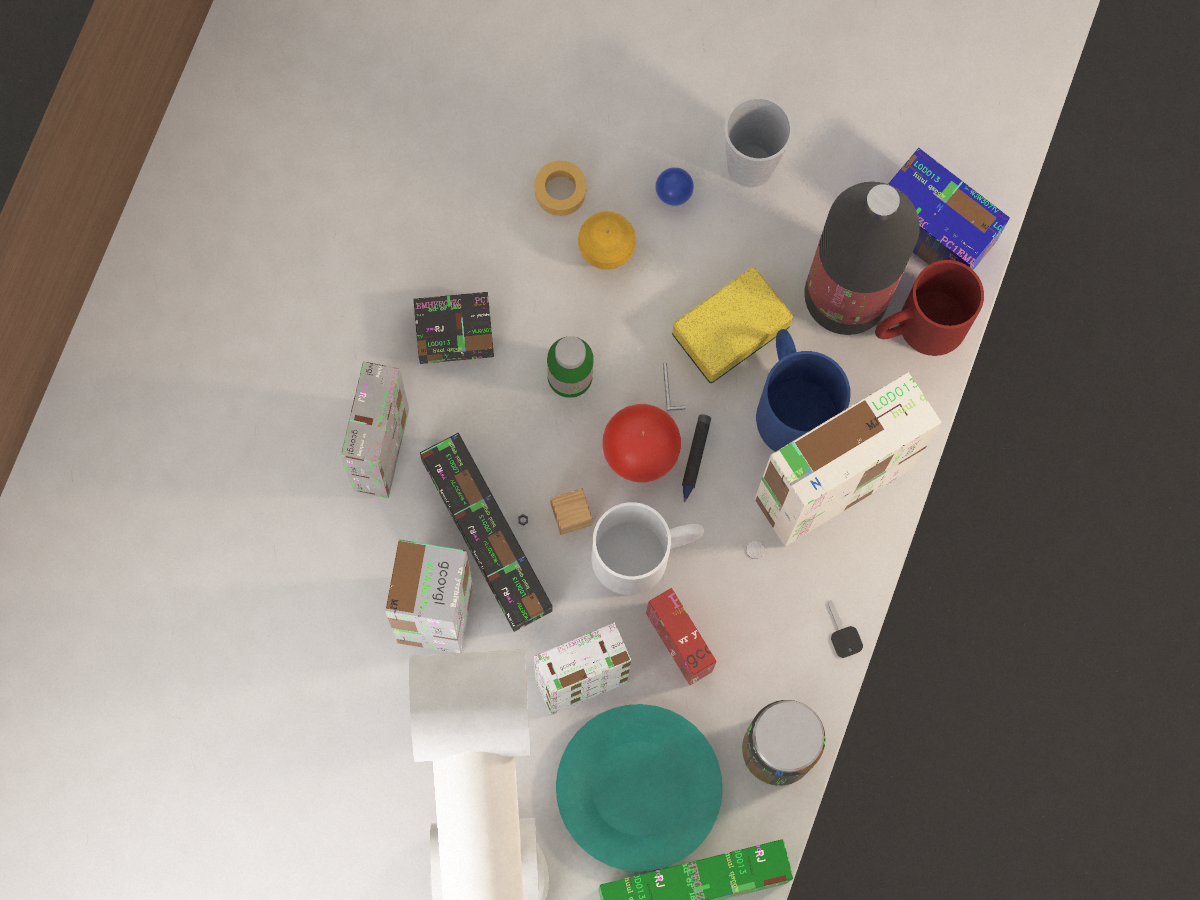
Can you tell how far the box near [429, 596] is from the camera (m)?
2.44 meters
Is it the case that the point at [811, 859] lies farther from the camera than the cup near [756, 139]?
yes
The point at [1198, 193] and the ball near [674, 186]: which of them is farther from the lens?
the point at [1198, 193]
